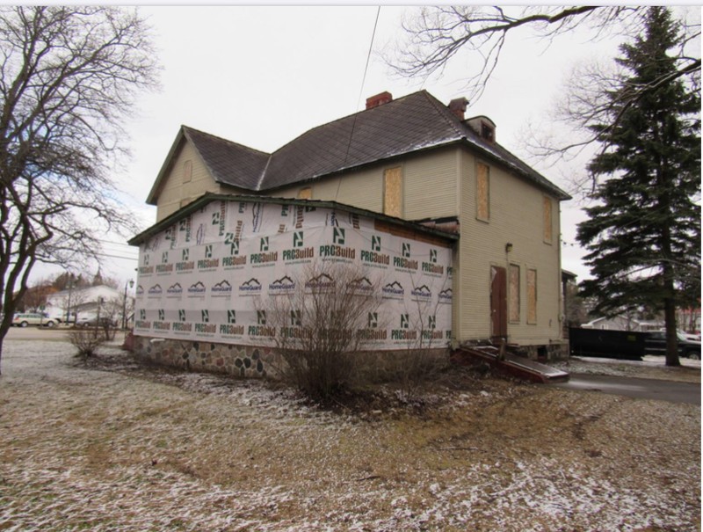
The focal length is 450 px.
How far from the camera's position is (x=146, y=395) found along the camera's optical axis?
26.5 ft

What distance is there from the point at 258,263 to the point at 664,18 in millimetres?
8524

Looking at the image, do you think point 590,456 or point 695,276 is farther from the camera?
point 695,276

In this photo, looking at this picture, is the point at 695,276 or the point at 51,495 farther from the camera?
the point at 695,276

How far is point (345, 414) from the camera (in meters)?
6.69

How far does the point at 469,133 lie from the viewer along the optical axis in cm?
1476

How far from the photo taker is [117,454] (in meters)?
4.90

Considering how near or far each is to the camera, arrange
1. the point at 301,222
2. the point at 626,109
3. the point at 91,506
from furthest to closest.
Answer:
the point at 301,222 → the point at 626,109 → the point at 91,506

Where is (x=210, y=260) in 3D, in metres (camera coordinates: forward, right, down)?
(11.80, -3.72, -0.14)

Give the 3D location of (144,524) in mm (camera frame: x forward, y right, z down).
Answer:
(3328, -1539, 1922)

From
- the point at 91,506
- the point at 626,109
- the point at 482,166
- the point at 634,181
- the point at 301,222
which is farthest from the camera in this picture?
the point at 634,181

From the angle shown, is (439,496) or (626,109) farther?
(626,109)

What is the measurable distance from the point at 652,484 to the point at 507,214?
11.4m

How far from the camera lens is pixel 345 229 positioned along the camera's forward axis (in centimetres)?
945

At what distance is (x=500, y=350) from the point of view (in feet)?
37.7

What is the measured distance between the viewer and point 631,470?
4938mm

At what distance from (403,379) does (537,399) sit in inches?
121

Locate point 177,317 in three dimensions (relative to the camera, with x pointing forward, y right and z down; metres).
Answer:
(12.55, -4.89, 1.45)

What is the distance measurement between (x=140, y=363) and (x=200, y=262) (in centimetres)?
365

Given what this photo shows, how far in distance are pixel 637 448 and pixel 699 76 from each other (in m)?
5.92

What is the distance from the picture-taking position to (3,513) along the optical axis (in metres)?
3.42

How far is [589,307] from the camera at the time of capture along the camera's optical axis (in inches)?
2191

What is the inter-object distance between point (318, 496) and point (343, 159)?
13.5m
